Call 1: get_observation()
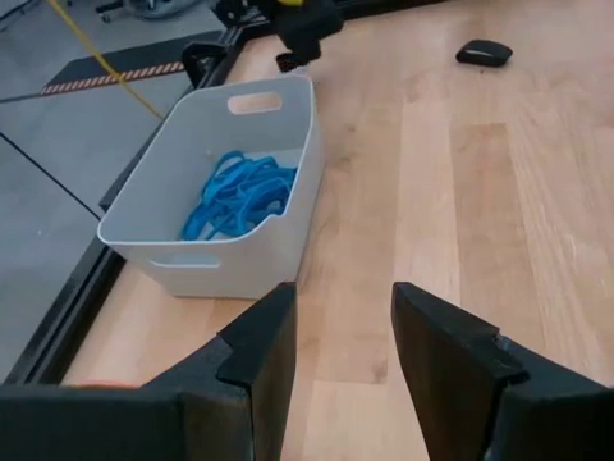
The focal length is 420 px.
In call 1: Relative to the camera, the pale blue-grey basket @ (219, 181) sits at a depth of 38.7 centimeters.
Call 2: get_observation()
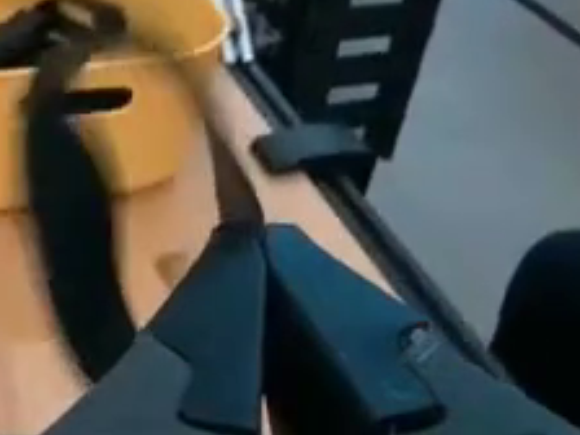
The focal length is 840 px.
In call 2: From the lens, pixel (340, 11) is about 62.0 centimeters away.
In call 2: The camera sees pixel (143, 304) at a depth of 33.1 centimeters.
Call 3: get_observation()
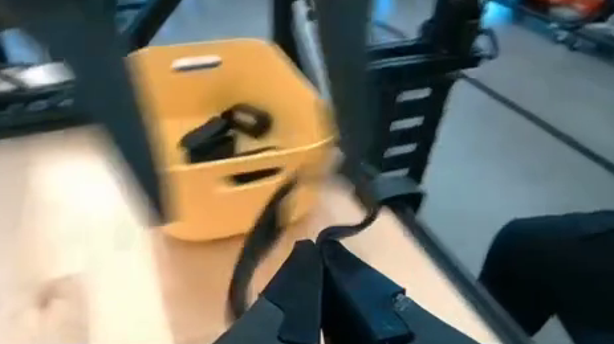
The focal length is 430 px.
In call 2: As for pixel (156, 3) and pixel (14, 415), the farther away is pixel (156, 3).
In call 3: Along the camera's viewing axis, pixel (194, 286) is 27.9 centimeters out.
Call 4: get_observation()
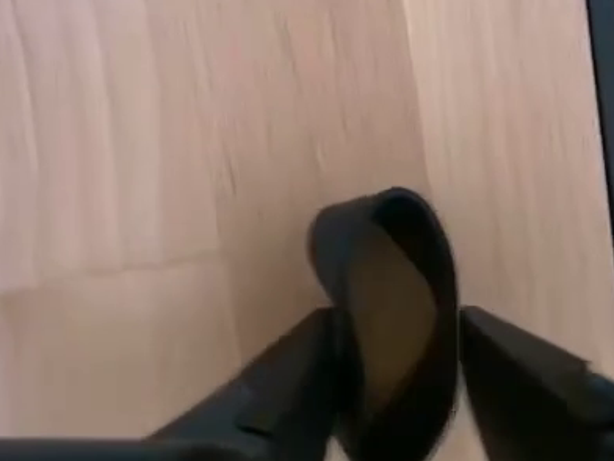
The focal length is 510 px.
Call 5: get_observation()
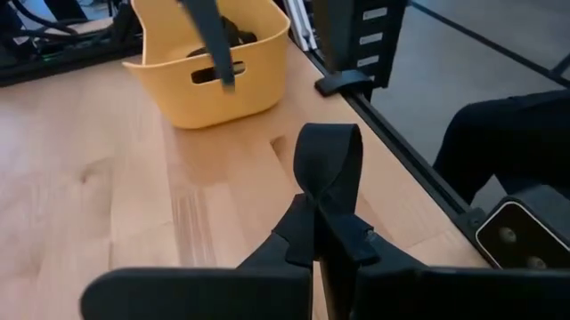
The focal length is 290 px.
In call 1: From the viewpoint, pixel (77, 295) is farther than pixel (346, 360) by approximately 8.7 centimeters.
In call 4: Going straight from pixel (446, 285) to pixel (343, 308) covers 2.3 centimeters.
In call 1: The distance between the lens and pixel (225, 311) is 32.8 centimeters.
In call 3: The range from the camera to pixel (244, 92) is 43.5 centimeters.
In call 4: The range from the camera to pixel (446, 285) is 10.6 centimeters.
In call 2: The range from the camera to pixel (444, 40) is 227.9 centimeters.
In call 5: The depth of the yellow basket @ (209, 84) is 24.4 centimeters.
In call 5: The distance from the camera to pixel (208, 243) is 20.3 centimeters.
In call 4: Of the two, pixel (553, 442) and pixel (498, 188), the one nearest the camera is pixel (553, 442).
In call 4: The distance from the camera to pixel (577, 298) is 11.7 centimeters.
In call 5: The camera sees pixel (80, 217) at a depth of 22.7 centimeters.
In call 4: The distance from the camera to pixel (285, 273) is 11.0 centimeters.
